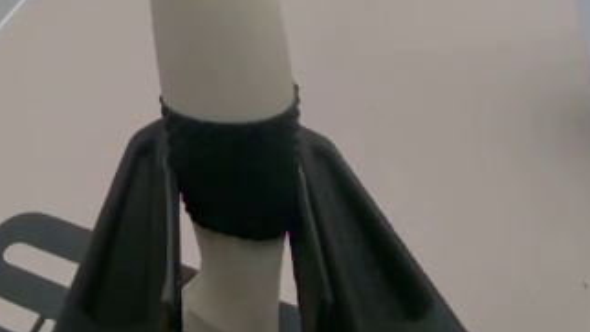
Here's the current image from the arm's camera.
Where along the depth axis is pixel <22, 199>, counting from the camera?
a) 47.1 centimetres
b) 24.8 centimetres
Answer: a
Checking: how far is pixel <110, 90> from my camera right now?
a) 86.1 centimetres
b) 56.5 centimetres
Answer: b
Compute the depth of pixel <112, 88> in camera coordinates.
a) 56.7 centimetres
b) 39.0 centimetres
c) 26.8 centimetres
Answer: a
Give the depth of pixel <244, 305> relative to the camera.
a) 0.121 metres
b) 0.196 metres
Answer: a
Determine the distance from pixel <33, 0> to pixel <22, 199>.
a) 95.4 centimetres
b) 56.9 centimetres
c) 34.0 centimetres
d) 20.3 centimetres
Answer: c
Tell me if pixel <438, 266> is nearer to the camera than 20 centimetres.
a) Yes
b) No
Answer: b
